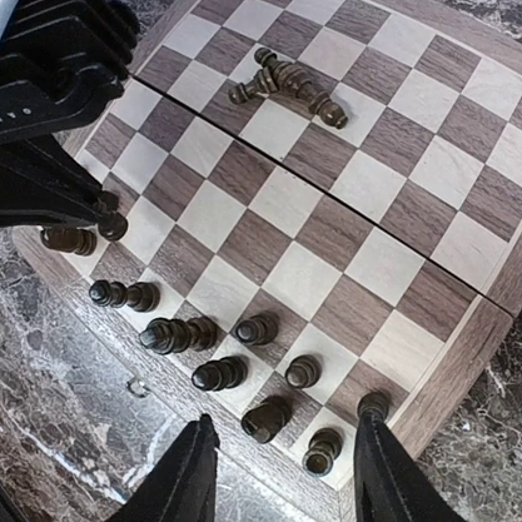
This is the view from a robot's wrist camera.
**Question:** How much further along its pointing direction must the tool tip go to reach the level of the tiny dark brown chessman at column 165, row 337? Answer in metres. Number only.
**Answer:** 0.071

**Question:** On which side, left or right, of the fingers is the board at column 393, row 234?
**Answer:** right

**Question:** Identify whether the tiny dark brown chessman at column 165, row 337 is left or right of the gripper in the image.
**Answer:** left

**Question:** From the wrist camera view, how far is the small pawn at column 258, row 331 from the fingertips? Answer in metres. Number only.
**Answer:** 0.107

**Question:** How far ahead of the fingertips, in the direction they point, is the board at column 393, row 234? Answer in metres. Number only.
**Answer:** 0.124

